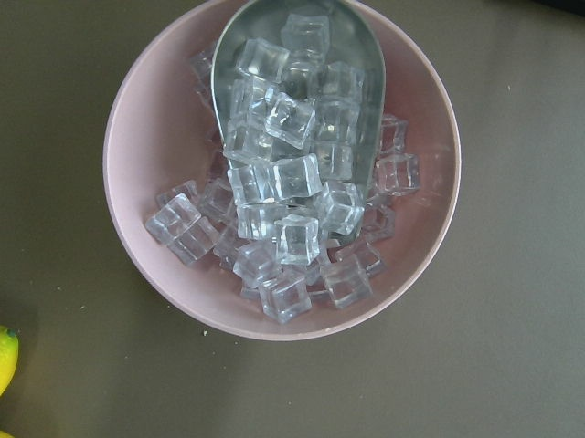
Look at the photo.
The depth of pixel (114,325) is 33.0 centimeters.
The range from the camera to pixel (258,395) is 32.5 centimeters.
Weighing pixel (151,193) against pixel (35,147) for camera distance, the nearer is pixel (151,193).
